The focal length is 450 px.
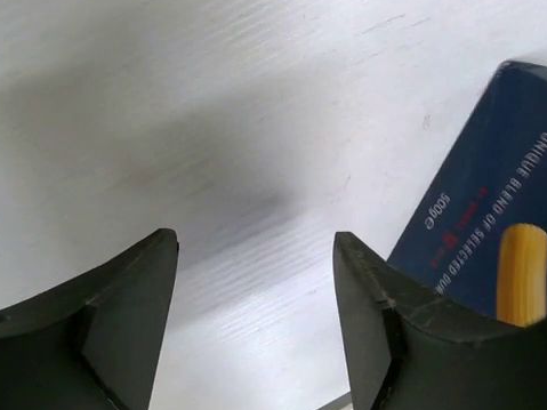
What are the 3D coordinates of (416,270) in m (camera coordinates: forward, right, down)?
(0.214, 0.068, 0.031)

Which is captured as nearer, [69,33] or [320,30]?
[69,33]

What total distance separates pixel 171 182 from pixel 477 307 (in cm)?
13.3

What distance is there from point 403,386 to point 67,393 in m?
0.055

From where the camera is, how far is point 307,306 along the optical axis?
9.09 inches

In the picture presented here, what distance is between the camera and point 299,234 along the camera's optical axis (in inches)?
7.60

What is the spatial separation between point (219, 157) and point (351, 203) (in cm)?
6.7

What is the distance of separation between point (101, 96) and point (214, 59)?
0.034 meters

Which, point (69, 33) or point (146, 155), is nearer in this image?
point (69, 33)

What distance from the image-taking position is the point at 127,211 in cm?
15.3

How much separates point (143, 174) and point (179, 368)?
0.390 feet

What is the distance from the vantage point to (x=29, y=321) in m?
0.074

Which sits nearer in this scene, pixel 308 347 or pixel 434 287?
pixel 434 287

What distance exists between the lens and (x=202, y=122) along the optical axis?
142mm

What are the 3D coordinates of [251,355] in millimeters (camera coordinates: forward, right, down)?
(240, -12, 80)

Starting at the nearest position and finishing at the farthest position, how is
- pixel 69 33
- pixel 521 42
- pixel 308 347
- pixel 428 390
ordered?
1. pixel 428 390
2. pixel 69 33
3. pixel 521 42
4. pixel 308 347

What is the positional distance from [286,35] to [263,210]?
6.8 cm

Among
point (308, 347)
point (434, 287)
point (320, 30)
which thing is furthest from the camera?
point (308, 347)

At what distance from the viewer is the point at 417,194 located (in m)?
0.208

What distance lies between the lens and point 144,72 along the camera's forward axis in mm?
125

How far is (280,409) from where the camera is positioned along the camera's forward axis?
295 millimetres

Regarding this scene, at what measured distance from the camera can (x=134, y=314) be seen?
10.6cm

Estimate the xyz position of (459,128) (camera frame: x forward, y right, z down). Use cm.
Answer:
(18.9, 7.9, -3.2)
